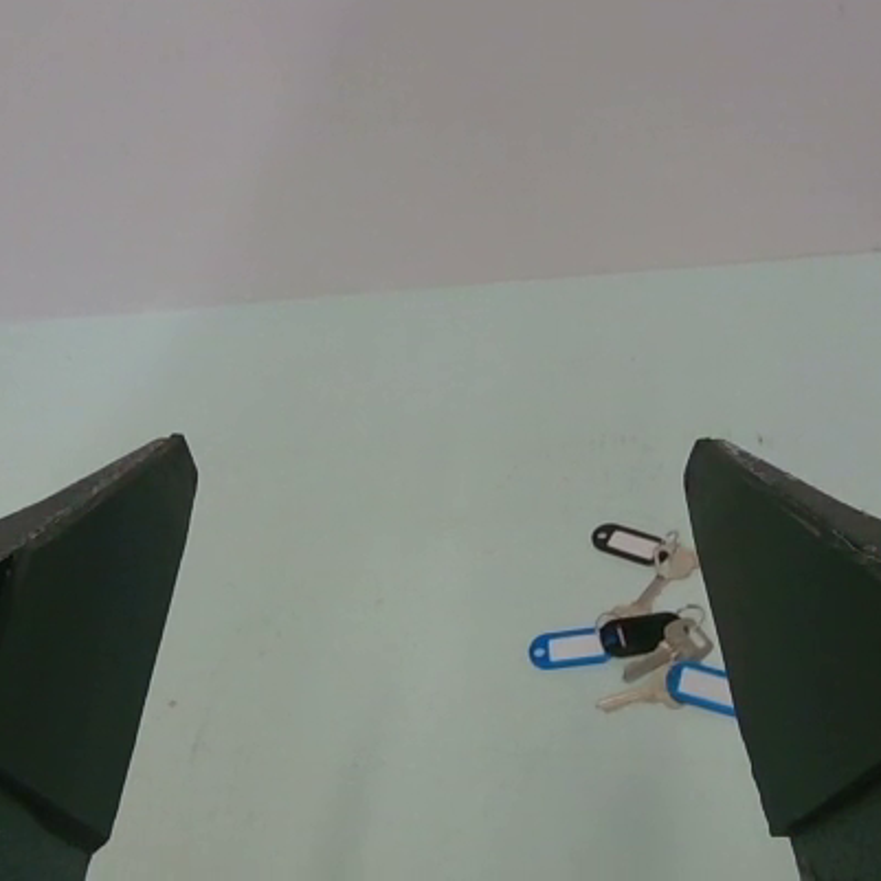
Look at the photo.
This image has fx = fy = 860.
The horizontal offset in the image from the tool tip to the key located at column 651, row 693 is 109mm right.
The distance between the camera and the blue tag located at column 570, row 649 comes out to 479mm.
The along-axis distance from the fingertips to the key located at column 651, row 693 works out to 66mm.
In the photo, the blue tag located at column 570, row 649 is found to the right of the gripper.
